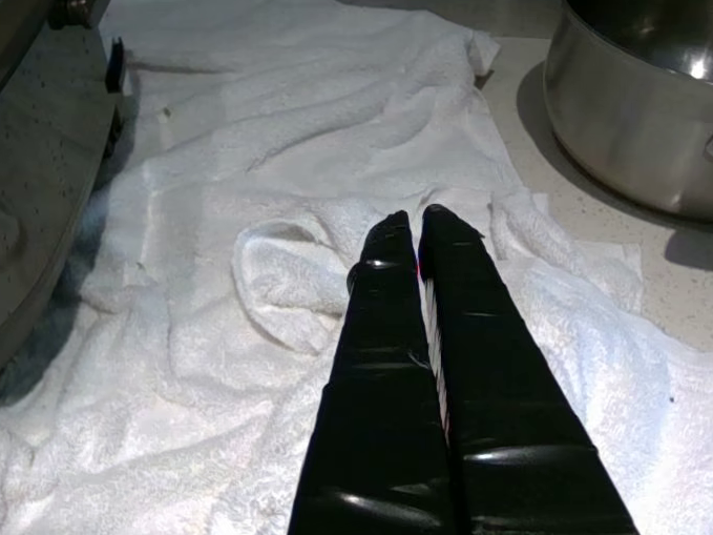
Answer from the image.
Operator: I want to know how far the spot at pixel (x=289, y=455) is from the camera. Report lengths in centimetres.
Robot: 28.0
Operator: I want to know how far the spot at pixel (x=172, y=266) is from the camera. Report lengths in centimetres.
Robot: 40.6
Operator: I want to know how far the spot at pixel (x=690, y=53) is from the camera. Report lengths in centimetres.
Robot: 55.9
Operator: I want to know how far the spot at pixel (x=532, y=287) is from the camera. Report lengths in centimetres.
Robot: 36.4
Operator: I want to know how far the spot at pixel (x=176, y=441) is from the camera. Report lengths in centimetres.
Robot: 32.4
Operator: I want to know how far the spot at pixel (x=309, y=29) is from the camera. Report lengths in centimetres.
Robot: 59.9
